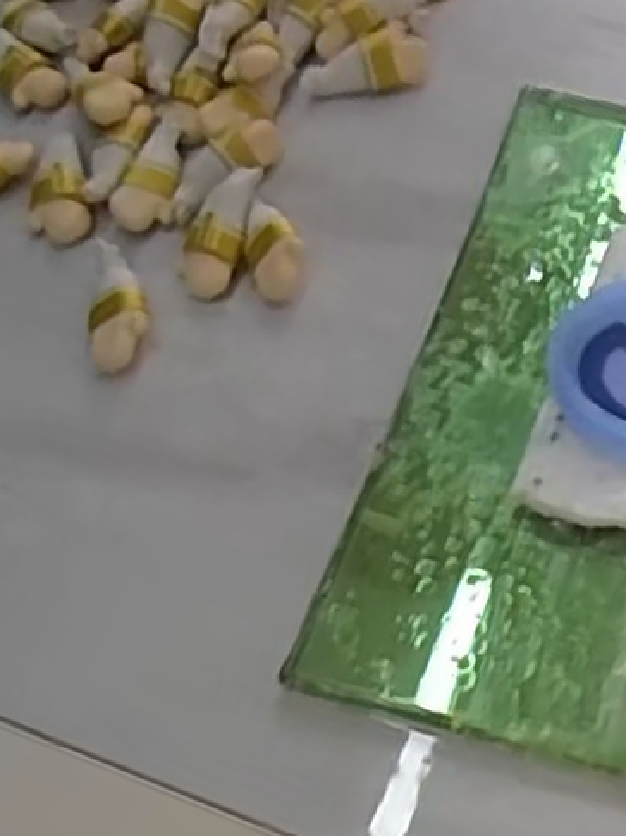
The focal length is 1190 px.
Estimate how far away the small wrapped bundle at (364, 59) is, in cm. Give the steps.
Edge pixels: (301, 74), (429, 60)
Real span ≈ 2.2 cm
Span in the image = sqrt((429 - 301)^2 + (74 - 60)^2) = 129 px
Depth = focal length * real span / span in the image = 1190 * 2.2 / 129 = 20.3 cm
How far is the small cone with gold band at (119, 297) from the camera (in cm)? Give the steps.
Edge pixels: (113, 244), (113, 374)
Real span ≈ 2.0 cm
Span in the image = 374 - 244 = 130 px
Depth = focal length * real span / span in the image = 1190 * 2.0 / 130 = 18.3 cm
